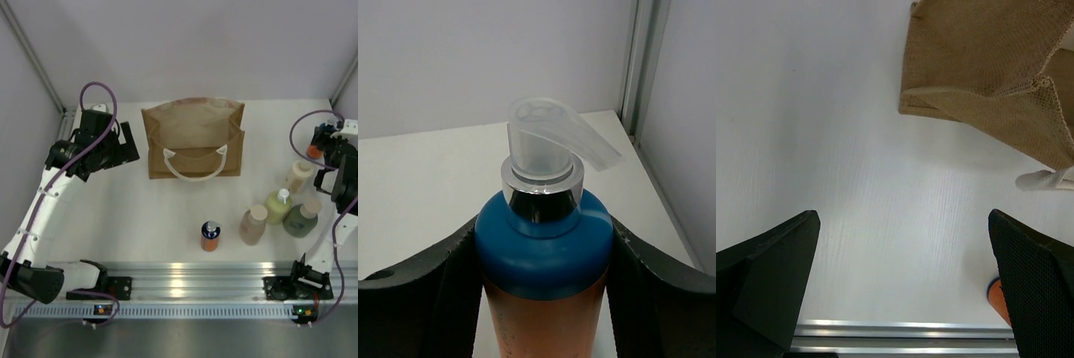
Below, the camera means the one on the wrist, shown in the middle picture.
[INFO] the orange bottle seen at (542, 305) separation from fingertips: 0.052 m.
